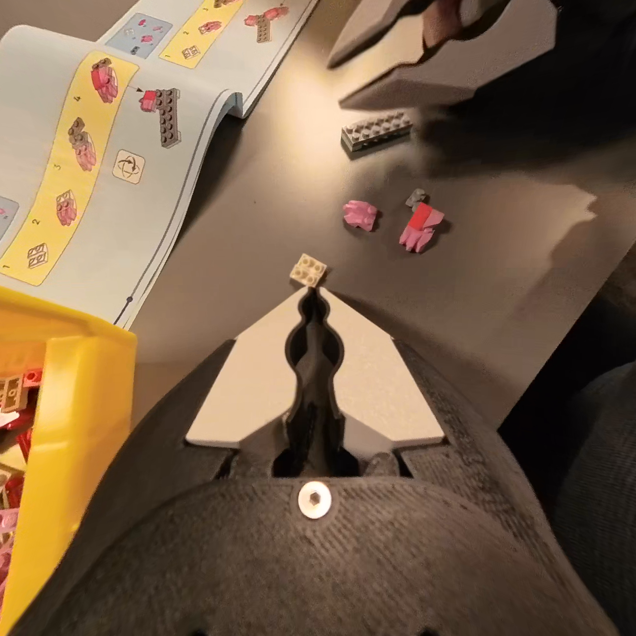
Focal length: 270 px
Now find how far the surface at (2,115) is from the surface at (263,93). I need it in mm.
154
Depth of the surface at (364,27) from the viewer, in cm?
11.2
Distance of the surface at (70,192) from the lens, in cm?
15.5
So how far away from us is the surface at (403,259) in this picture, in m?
0.164
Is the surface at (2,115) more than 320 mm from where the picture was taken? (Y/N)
N
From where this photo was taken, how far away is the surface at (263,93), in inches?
7.7
